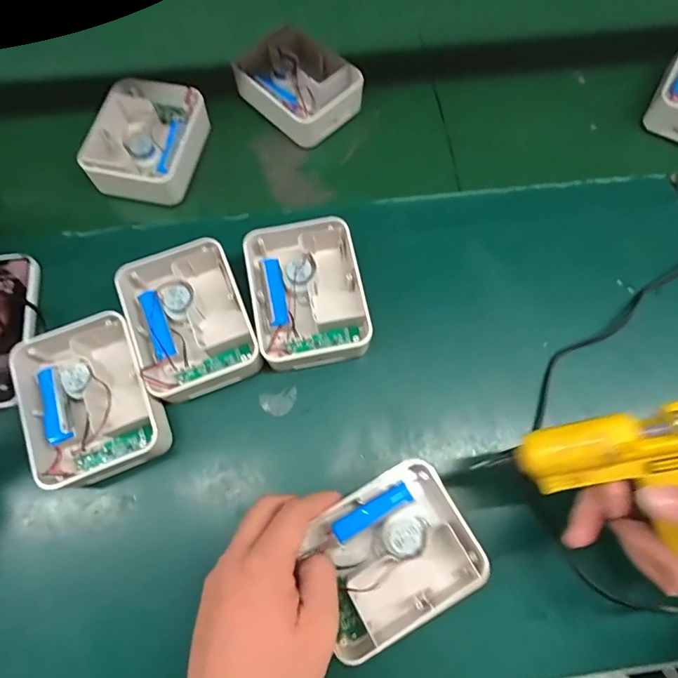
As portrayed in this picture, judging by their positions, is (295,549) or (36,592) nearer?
(295,549)

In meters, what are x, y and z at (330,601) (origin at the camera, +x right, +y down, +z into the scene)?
(-0.005, 0.171, 0.304)

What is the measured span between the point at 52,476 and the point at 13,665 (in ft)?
0.486

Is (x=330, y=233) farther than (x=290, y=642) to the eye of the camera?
Yes

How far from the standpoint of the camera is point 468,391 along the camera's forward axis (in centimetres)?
43.0

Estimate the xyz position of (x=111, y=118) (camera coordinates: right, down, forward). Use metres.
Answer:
(-0.245, -0.238, 0.503)

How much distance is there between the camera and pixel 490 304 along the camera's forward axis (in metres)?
0.459

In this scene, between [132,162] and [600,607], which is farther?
[132,162]

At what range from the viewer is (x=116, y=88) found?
51.1 centimetres

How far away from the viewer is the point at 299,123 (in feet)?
1.654

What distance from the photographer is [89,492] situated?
40.1 centimetres

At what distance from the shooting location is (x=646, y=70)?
0.555m

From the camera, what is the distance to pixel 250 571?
0.290 m

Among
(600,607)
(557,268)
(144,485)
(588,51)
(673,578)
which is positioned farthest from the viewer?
(588,51)

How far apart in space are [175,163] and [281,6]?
0.460 metres

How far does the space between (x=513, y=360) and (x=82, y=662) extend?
44.3 centimetres

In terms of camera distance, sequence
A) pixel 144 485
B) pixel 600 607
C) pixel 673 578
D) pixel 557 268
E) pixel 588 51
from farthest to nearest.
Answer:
pixel 588 51, pixel 557 268, pixel 144 485, pixel 600 607, pixel 673 578

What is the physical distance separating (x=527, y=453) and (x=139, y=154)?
0.459 m

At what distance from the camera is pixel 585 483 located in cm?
30.5

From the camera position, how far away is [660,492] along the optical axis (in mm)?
272

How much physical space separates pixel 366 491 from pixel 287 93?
431 mm

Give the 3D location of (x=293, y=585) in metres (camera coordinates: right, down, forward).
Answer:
(-0.029, 0.156, 0.294)

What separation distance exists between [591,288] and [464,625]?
33.3 cm
